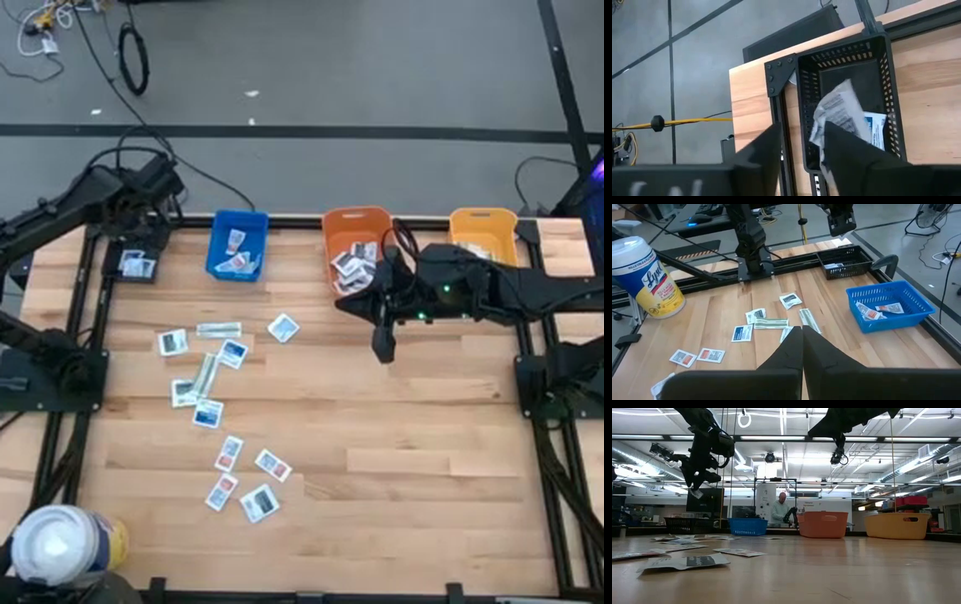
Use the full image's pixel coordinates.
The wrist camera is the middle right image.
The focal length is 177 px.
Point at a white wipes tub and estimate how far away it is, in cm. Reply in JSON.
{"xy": [645, 277], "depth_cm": 43.6}
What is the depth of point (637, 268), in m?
0.417
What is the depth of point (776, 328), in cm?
44.7
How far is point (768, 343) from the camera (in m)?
0.418
